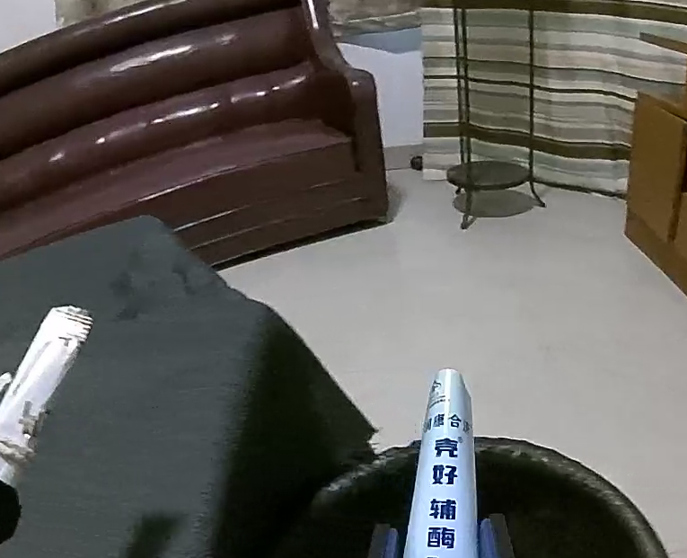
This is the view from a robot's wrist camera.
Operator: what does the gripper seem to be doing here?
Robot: it looks like it's dropping a light blue packet into a black bin.
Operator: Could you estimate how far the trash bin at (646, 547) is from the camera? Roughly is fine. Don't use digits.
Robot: Twenty-two centimetres
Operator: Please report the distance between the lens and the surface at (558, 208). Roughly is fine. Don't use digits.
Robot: One hundred eighty-two centimetres
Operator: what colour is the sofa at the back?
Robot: dark reddish brown
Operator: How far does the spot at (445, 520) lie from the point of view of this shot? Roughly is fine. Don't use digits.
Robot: Ten centimetres
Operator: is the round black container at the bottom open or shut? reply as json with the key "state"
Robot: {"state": "open"}
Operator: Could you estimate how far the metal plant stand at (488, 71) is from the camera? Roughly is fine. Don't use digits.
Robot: One hundred eighty-five centimetres
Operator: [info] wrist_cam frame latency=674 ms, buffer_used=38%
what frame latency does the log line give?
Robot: 674 ms
